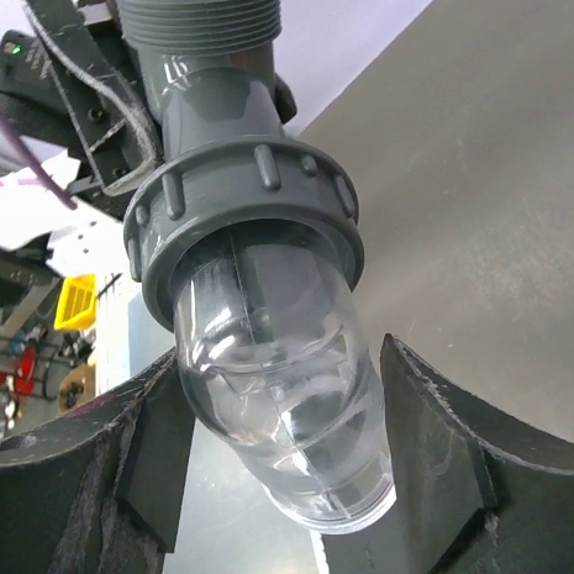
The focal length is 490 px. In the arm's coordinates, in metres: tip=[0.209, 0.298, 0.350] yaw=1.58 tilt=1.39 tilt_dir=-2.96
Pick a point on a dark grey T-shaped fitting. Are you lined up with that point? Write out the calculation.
Dark grey T-shaped fitting: pixel (201, 36)
Spot straight below the gripper: (292, 347)
Offset right in the image ≈ 0.002 m
Offset up in the image ≈ 0.092 m
Image right, in the arm's axes = (cos(yaw), sin(yaw)) = (cos(1.58), sin(1.58)) = (-0.009, 1.000)
Image up, in the arm's axes = (-sin(yaw), cos(yaw)) = (-1.000, -0.009)
Move = offset right × image right + offset up × image up = 0.002 × (-0.009, 1.000) + 0.092 × (-1.000, -0.009) = (-0.092, 0.001) m
Goal = tip + move = (0.209, 0.298) + (-0.092, 0.001) = (0.117, 0.299) m
Distance to move = √((-0.092)² + 0.001²) = 0.092 m
Lined up (within 0.02 m)? 0.092 ≥ 0.02, so no
